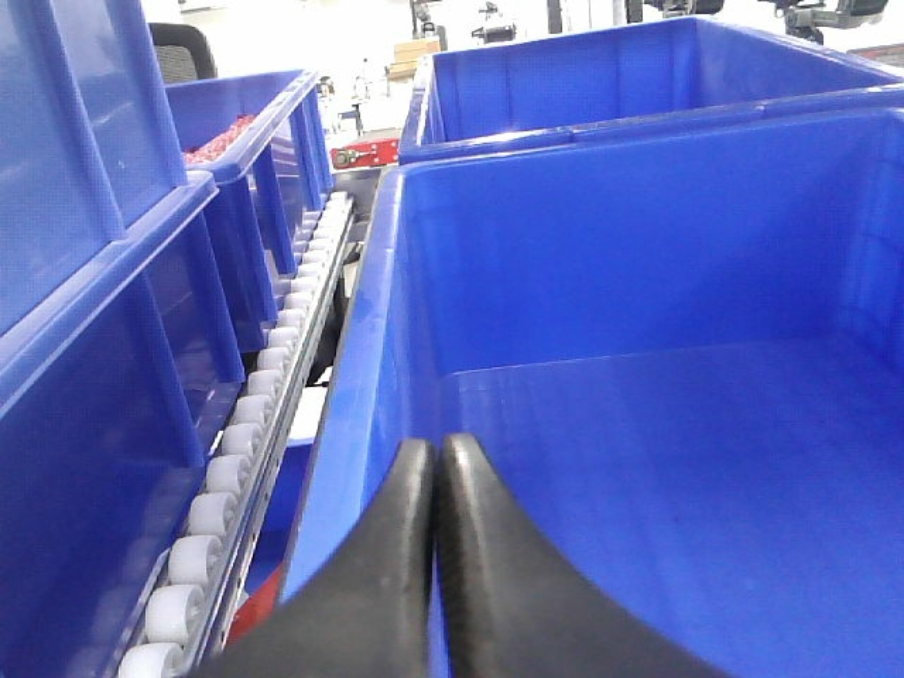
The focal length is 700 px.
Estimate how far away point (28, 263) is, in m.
0.328
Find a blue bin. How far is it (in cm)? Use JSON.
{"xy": [506, 98], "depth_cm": 89.6}
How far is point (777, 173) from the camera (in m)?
0.457
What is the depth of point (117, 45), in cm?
41.9
